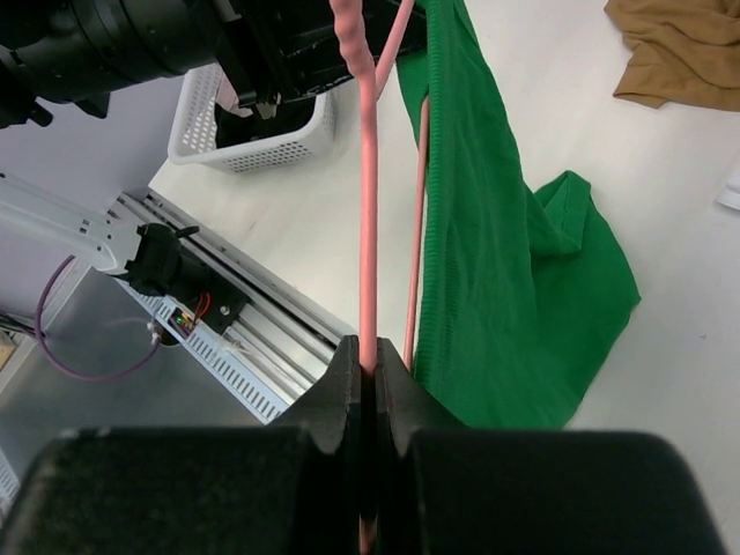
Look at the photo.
Input: Is the spot at <208, 380> set back farther from the camera than the spot at <278, 74>? Yes or no?
Output: yes
Input: Report the depth value at the spot at <185, 411>. Roughly is fine.
Output: about 64 centimeters
Input: i need the depth for the spot at <383, 202>
Roughly is fine.
Output: about 63 centimeters
Input: Which of these is closer to the viewer: the spot at <562, 303> or the spot at <163, 213>?
Output: the spot at <562, 303>
Input: Tell me the distance from the camera to the spot at <4, 361>. Roughly is fine.
Output: about 82 centimeters
